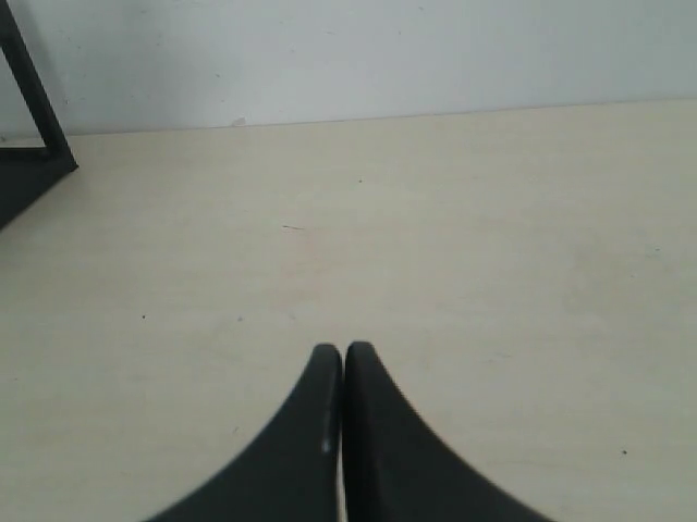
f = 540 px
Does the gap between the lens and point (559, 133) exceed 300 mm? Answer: yes
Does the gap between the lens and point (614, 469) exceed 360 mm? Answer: no
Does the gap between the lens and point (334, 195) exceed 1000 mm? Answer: no
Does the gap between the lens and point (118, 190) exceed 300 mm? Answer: yes
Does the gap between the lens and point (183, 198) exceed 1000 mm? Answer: no
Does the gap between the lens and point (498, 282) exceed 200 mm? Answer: yes
